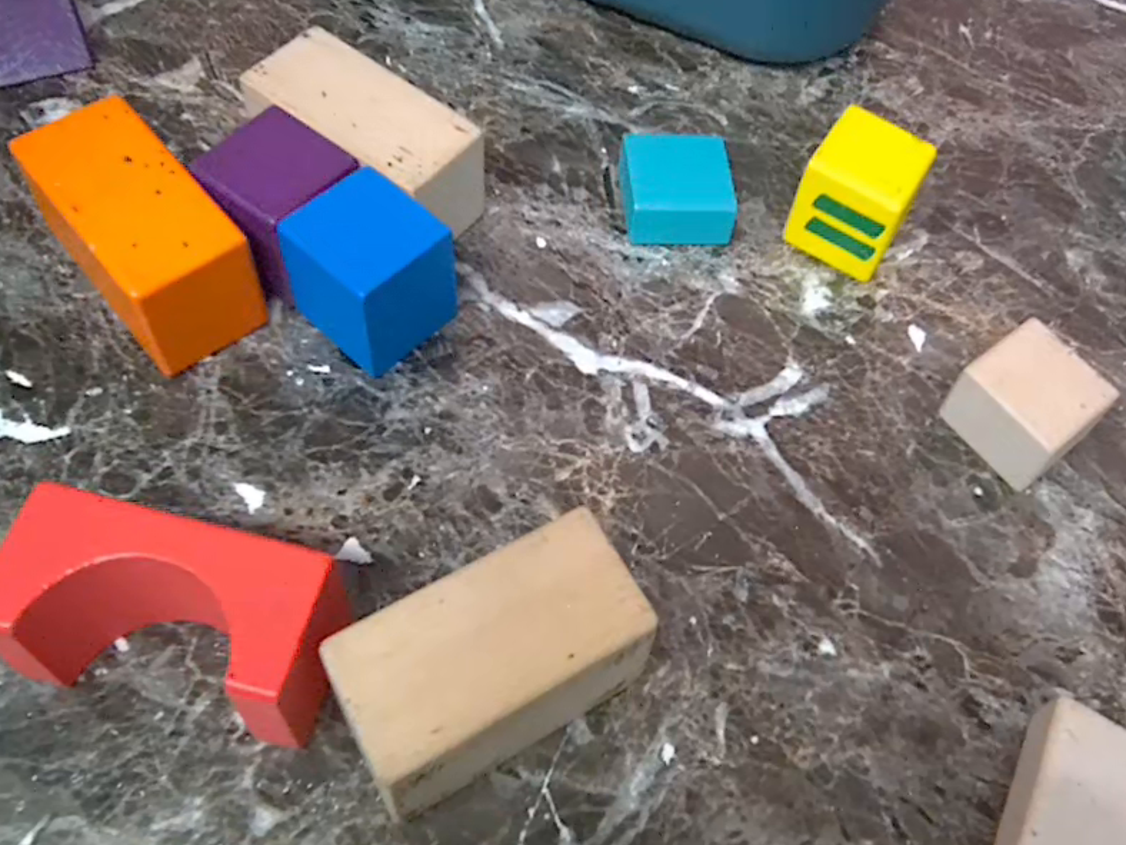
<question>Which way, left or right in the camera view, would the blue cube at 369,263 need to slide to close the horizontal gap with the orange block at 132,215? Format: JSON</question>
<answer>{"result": "left"}</answer>
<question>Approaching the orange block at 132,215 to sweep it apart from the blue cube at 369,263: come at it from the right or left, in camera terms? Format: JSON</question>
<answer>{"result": "right"}</answer>
